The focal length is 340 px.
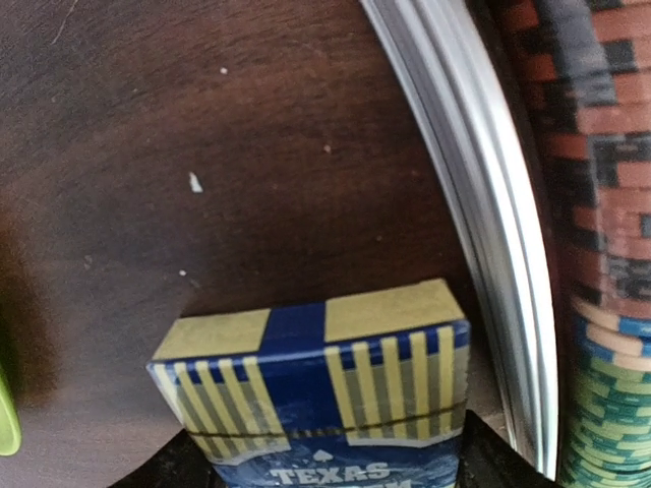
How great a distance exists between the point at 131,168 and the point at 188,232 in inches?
0.78

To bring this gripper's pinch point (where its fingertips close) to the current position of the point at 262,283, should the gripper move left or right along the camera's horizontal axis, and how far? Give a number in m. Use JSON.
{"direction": "left", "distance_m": 0.017}

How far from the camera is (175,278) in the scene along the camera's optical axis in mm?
75

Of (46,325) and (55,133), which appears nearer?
(55,133)

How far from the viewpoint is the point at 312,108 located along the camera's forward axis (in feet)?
0.204

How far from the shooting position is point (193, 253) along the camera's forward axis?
0.073 metres

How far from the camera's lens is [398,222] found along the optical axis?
7.1 centimetres

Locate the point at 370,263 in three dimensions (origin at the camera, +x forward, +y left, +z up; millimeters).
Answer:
(74, -8, -2)

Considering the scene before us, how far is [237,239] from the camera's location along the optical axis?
0.072 meters

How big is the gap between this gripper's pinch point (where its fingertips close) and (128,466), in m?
0.099

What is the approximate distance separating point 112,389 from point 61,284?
3.9 cm

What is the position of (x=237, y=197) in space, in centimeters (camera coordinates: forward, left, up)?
(6.9, 2.0, 1.2)

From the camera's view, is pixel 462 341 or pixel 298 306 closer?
pixel 462 341

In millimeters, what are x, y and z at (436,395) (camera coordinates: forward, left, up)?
(60, -20, -27)

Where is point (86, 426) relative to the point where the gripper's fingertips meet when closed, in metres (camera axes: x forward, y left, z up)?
(0.008, 0.100, -0.016)

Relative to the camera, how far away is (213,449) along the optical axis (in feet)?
0.225

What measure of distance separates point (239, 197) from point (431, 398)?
0.183 feet

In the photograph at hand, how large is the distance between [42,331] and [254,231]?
86mm

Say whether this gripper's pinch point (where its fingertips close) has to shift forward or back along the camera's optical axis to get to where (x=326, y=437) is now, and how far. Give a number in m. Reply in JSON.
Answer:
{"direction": "back", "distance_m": 0.030}

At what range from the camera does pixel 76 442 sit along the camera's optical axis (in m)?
0.106

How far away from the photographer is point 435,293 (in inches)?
2.74

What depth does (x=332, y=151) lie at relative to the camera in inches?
2.57

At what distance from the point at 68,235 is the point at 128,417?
67 mm
